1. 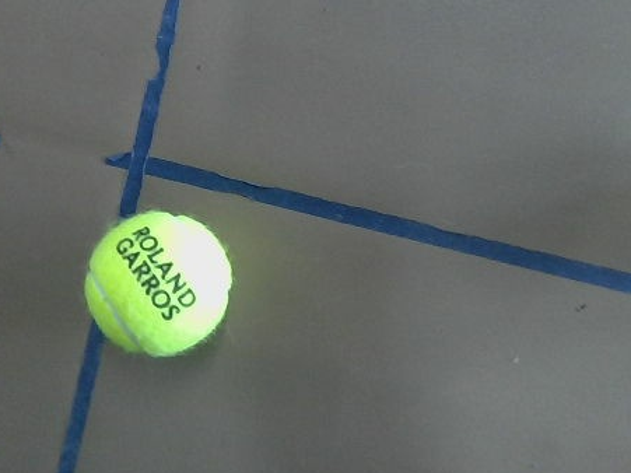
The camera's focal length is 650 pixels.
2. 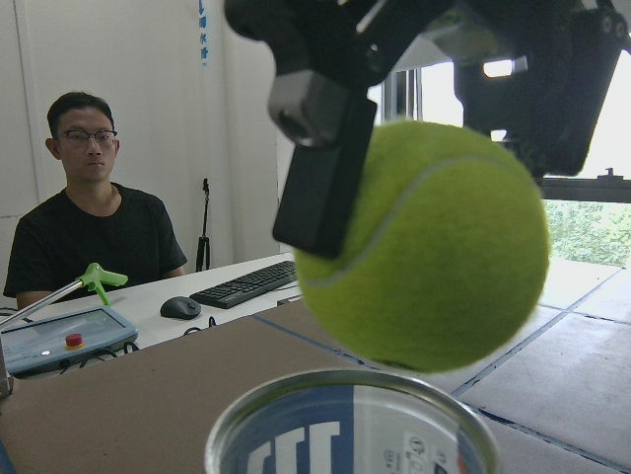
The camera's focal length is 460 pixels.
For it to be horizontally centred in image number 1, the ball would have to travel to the right.
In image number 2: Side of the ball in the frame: right.
